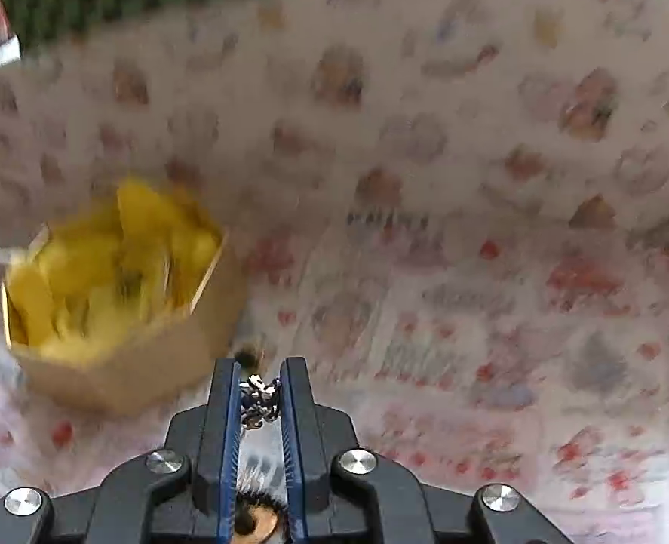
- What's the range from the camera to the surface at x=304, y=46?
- roughly 8.5 inches
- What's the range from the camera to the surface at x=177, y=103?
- roughly 10.1 inches
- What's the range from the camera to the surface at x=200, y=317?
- roughly 7.3 inches
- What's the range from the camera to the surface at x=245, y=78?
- roughly 9.3 inches
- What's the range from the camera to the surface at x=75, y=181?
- roughly 12.9 inches
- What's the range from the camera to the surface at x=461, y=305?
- roughly 8.4 inches
